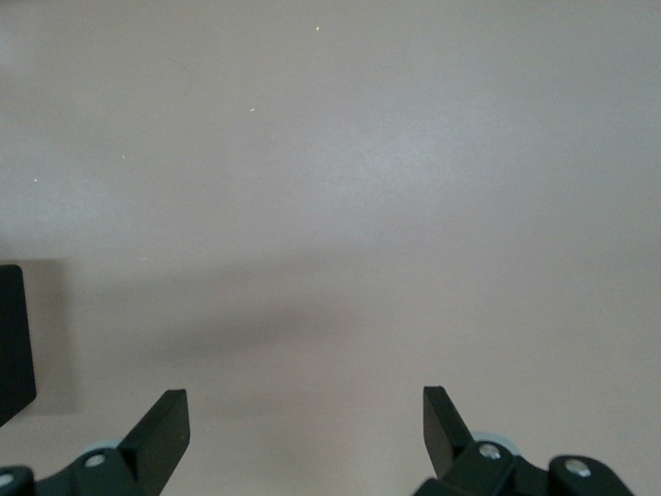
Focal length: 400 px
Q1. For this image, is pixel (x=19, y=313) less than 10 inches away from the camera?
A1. no

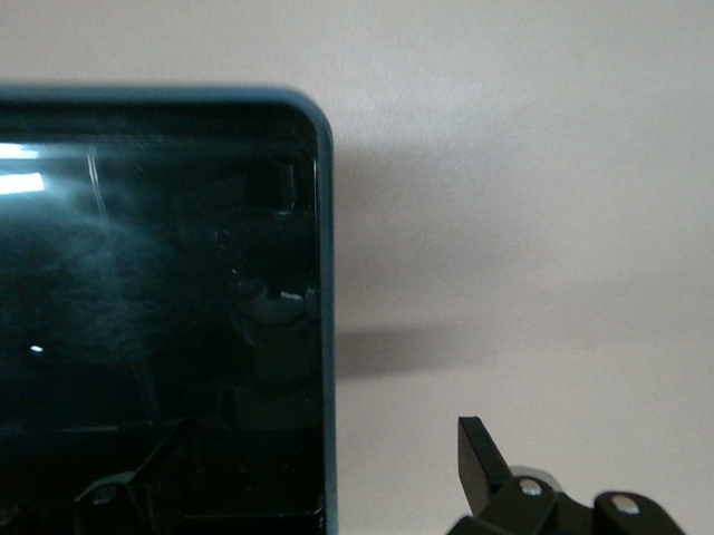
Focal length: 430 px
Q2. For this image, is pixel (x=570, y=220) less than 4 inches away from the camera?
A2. no

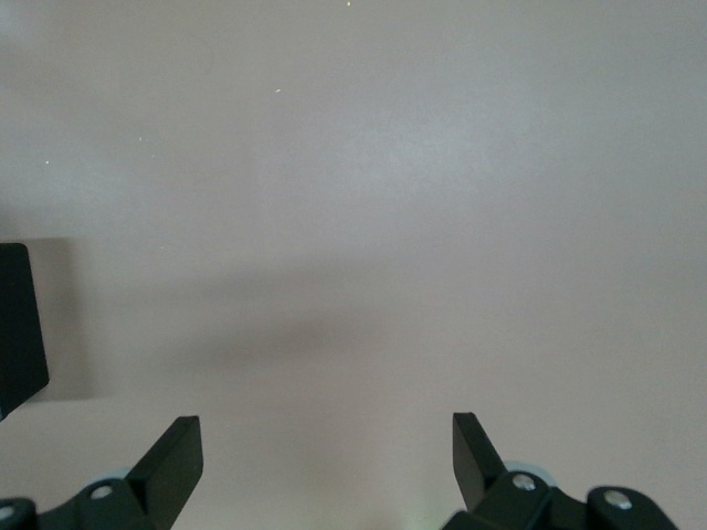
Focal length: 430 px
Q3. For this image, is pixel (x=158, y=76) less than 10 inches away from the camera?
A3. no

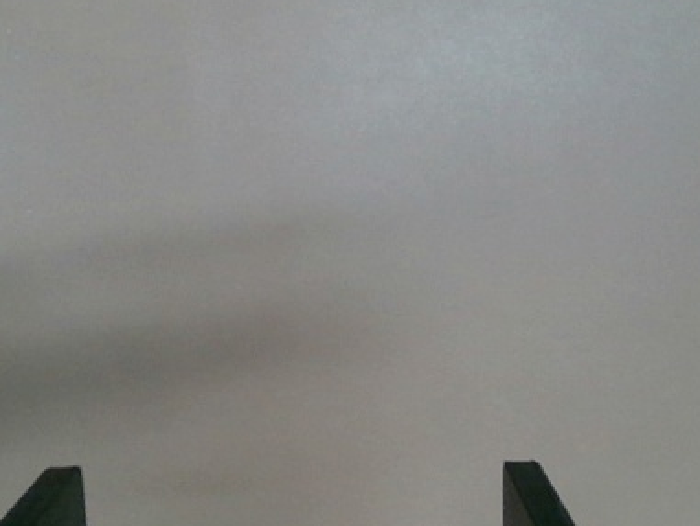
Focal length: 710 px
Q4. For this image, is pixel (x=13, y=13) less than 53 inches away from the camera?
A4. yes

